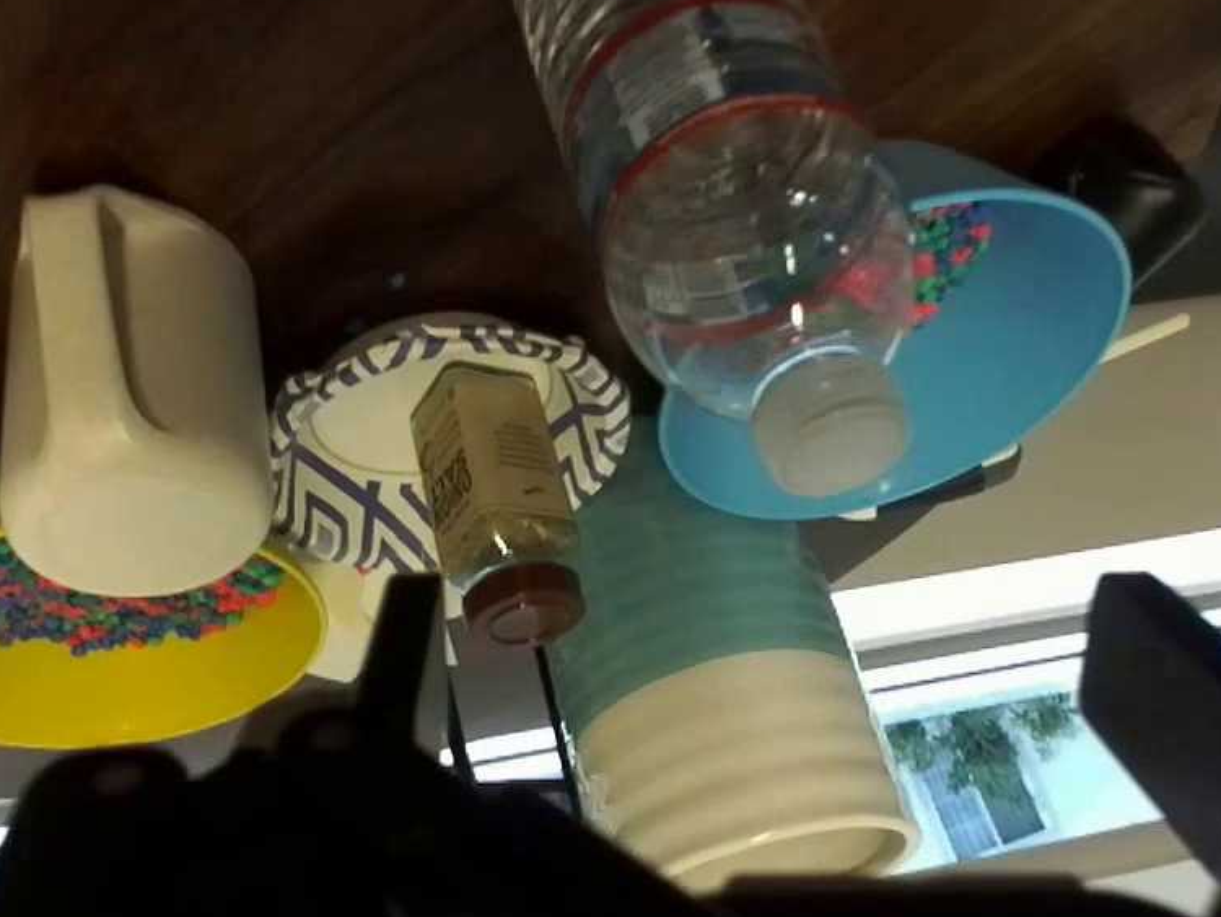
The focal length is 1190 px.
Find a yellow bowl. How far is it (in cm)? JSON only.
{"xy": [82, 666], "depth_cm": 53.5}
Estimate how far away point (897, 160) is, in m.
0.403
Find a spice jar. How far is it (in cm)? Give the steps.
Pixel: (500, 495)
Endpoints: (470, 364), (533, 643)
Size in the image = √((533 − 470)² + (643 − 364)²) = 286 px
Actual size ≈ 10.5 cm
Depth = focal length × actual size / size in the image = 1190 × 10.5 / 286 = 43.7 cm
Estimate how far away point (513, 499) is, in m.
0.415
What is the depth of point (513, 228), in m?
0.433
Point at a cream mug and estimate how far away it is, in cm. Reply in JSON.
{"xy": [131, 391], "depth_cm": 34.5}
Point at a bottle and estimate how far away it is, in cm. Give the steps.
Pixel: (726, 179)
Endpoints: (582, 212), (863, 120)
Size in the image = √((863 − 582)² + (212 − 120)²) = 296 px
Actual size ≈ 6.4 cm
Depth = focal length × actual size / size in the image = 1190 × 6.4 / 296 = 25.7 cm
